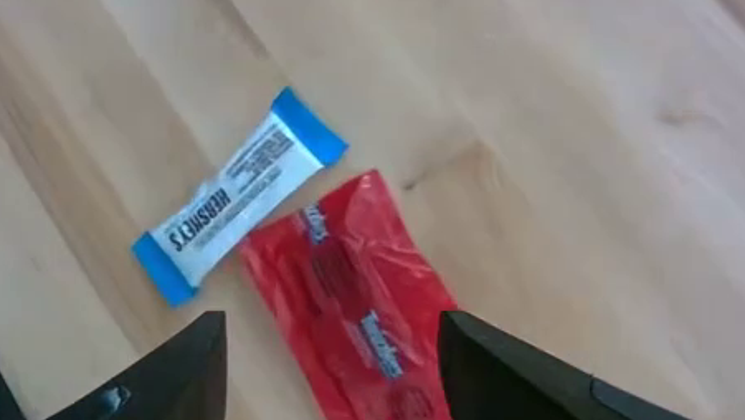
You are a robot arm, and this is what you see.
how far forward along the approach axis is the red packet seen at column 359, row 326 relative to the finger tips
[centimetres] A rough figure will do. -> Still 8 cm.
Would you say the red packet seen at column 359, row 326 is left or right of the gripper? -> My answer: right.
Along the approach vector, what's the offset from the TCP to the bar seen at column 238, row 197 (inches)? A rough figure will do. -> Approximately 4 in.
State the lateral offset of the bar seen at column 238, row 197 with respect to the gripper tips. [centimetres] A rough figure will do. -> 3 cm left.
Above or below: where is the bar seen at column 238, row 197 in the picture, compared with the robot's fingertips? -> In the picture, the bar seen at column 238, row 197 is above the robot's fingertips.
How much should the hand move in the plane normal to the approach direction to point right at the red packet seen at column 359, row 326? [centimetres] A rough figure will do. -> Move 1 cm right and 4 cm down.
